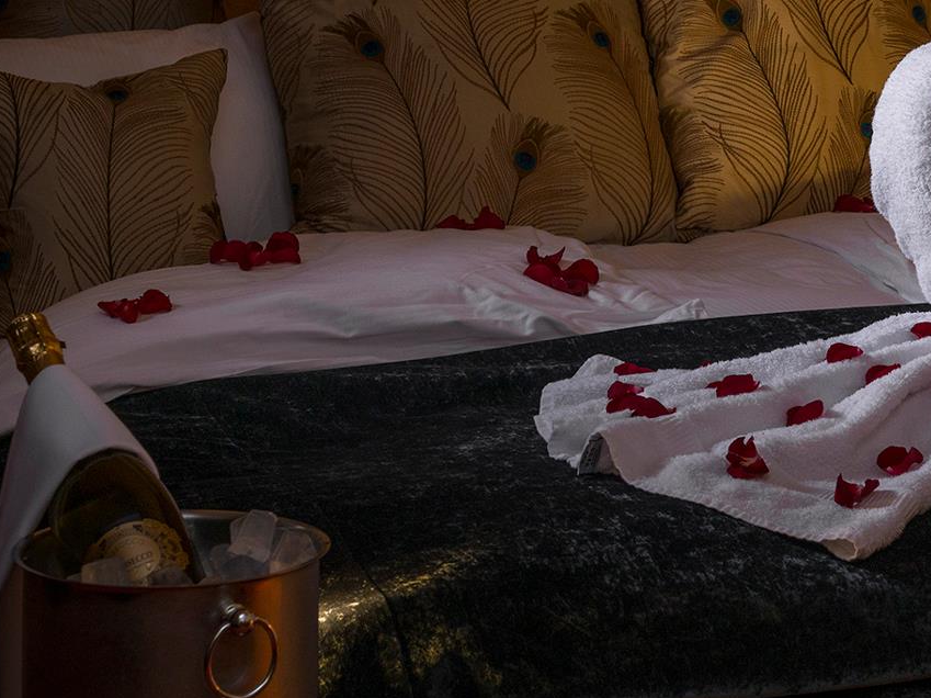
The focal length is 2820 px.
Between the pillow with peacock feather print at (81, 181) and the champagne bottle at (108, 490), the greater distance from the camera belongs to the pillow with peacock feather print.
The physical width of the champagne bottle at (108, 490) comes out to 0.09 m.
